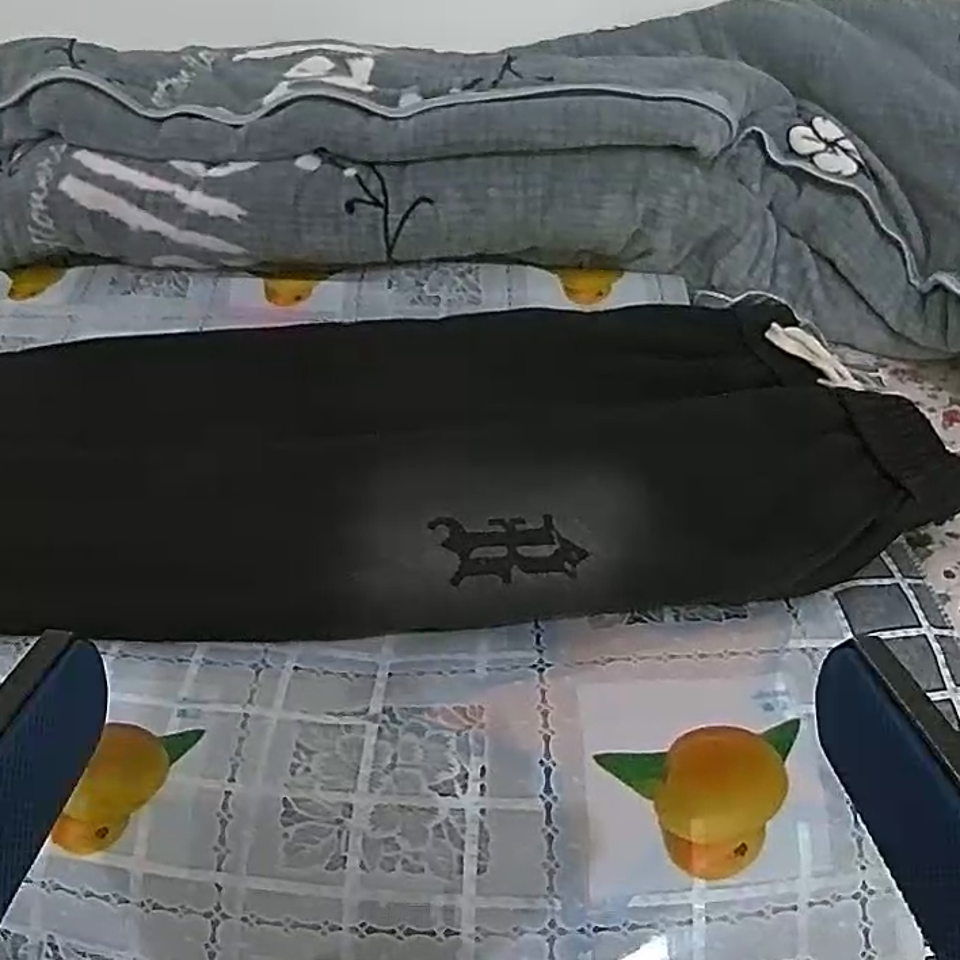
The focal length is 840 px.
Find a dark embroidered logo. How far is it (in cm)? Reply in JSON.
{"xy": [509, 549], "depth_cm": 38.5}
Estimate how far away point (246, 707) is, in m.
0.33
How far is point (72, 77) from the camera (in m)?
0.66
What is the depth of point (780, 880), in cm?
26.2
